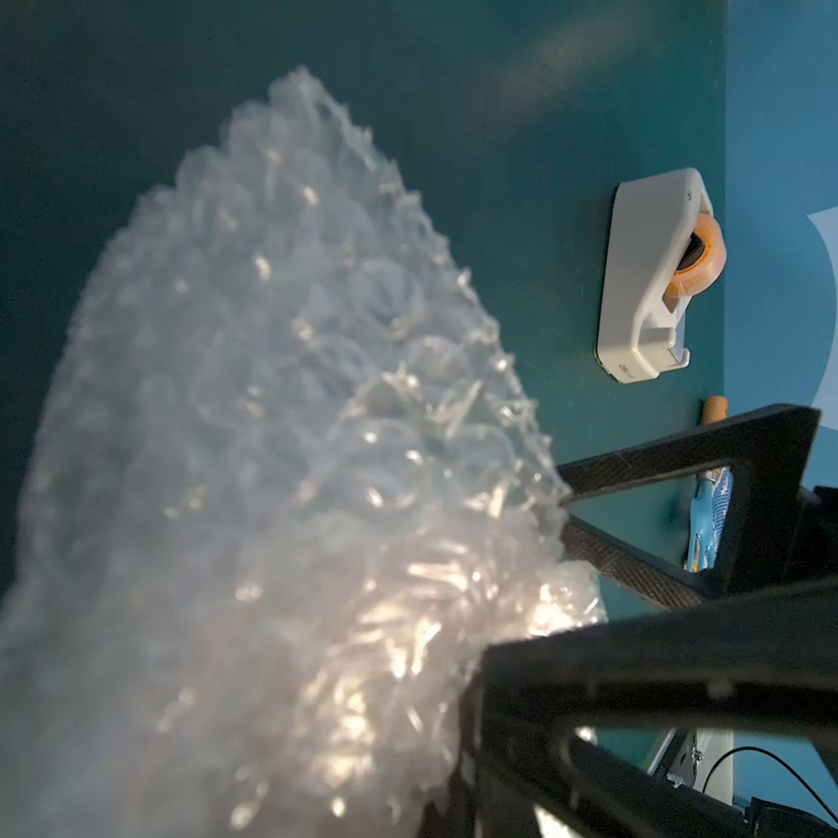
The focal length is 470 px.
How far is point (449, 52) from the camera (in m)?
0.179
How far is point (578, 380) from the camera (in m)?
0.268
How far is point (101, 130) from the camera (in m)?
0.103
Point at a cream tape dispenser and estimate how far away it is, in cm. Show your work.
Position in the image: (656, 275)
Opposite edges: (605, 270), (713, 282)
Size in pixels = √((713 − 605)² + (282 − 270)²) = 109 px
True size ≈ 6.7 cm
Depth = focal length × true size ÷ size in pixels = 470 × 6.7 ÷ 109 = 28.9 cm
